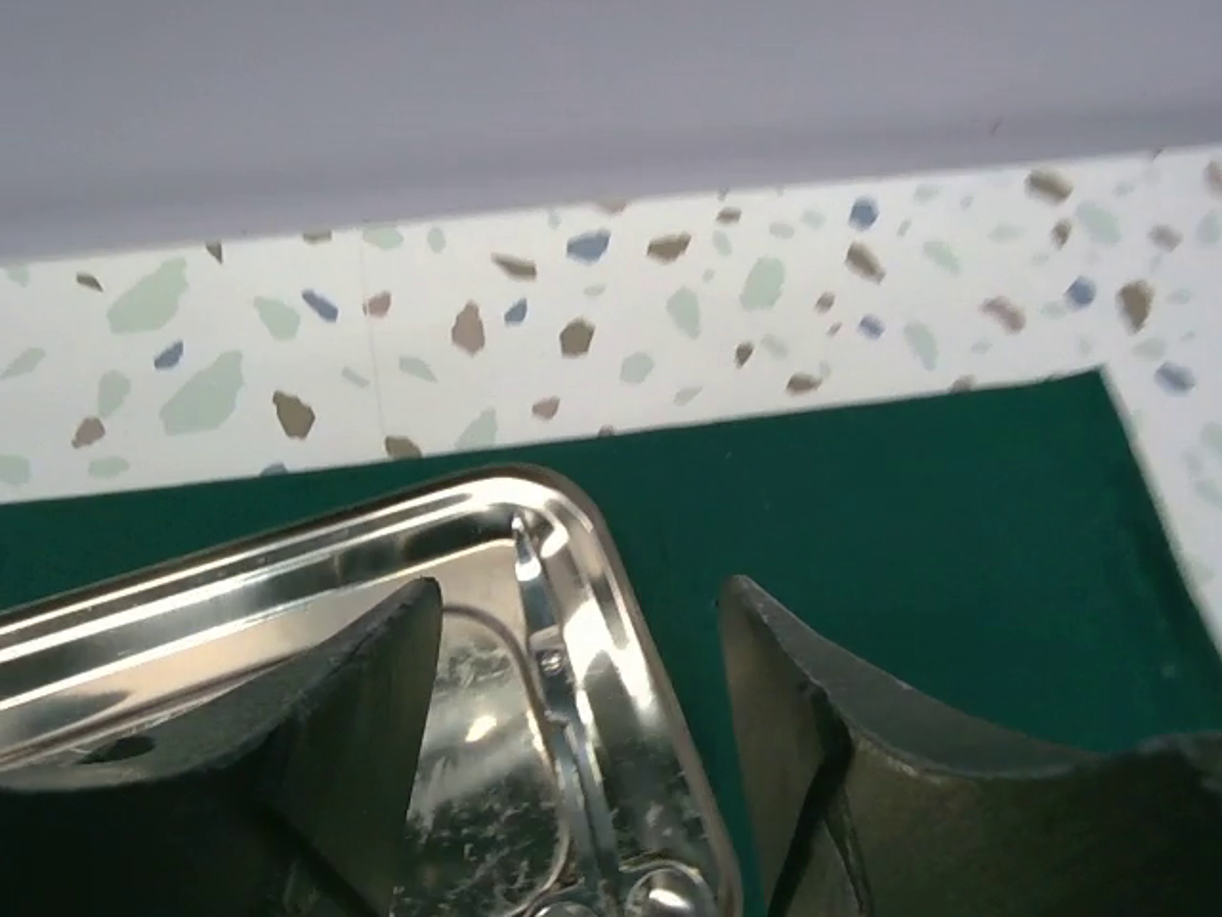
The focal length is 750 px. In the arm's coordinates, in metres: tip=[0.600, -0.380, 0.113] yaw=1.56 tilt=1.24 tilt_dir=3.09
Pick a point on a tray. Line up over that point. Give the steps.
Tray: pixel (562, 801)
Spot straight below the gripper: (559, 654)
Error right in the picture ≈ 0.001 m
Error up in the picture ≈ -0.042 m
Picture right, in the arm's axes = (cos(yaw), sin(yaw)) = (cos(1.56), sin(1.56)) = (0.011, 1.000)
Picture up, in the arm's axes = (-sin(yaw), cos(yaw)) = (-1.000, 0.011)
Move = error right * picture right + error up * picture up = 0.001 * (0.011, 1.000) + (-0.042) * (-1.000, 0.011) = (0.042, 0.001) m
Target = tip + move = (0.600, -0.380) + (0.042, 0.001) = (0.642, -0.379) m
Length of the move = sqrt(0.042^2 + 0.001^2) = 0.042 m
Lined up before the move (within 0.02 m)? 0.042 >= 0.02, so no
